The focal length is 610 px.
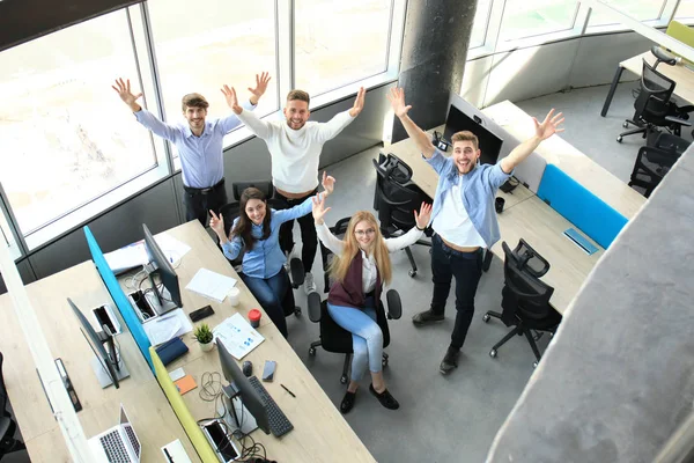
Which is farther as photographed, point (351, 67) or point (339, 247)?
point (351, 67)

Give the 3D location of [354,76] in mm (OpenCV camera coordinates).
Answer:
(78, -1610, 6387)

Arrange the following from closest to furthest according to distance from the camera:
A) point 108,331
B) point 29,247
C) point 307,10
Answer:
point 108,331 < point 29,247 < point 307,10

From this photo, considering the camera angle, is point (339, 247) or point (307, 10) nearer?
point (339, 247)

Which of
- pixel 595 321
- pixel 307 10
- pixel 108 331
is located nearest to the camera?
pixel 595 321

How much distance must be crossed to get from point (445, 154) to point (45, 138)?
329 centimetres

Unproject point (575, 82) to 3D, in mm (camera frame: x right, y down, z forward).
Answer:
(2997, -1950, 8039)

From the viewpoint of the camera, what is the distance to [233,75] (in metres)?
5.46

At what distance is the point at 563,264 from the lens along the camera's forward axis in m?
4.57

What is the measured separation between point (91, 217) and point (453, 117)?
317 centimetres

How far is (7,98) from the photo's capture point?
4.08 meters

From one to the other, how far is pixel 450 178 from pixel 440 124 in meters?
2.20

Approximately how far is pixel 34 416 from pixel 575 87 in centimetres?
729

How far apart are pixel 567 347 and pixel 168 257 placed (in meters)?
4.13

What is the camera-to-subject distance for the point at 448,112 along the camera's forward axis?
5.69 metres

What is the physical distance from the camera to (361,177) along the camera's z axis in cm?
650

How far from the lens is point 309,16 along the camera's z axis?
18.7ft

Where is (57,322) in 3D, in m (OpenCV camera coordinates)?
(-1.82, 0.57, 3.85)

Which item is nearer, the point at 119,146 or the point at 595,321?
the point at 595,321

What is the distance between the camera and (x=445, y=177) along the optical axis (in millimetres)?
4047

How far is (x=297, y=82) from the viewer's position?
233 inches

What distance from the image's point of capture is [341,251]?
13.7 feet

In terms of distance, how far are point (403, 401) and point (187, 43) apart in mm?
3296
